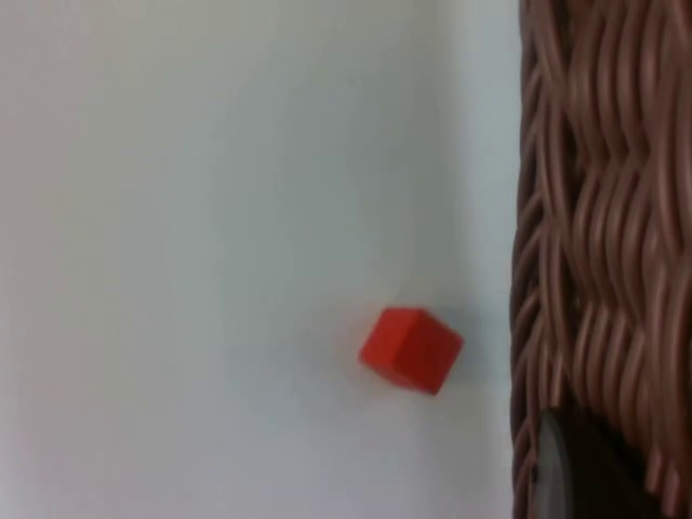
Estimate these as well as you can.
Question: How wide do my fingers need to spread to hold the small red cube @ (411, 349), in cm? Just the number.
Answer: 4

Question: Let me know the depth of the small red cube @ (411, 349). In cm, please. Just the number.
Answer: 30

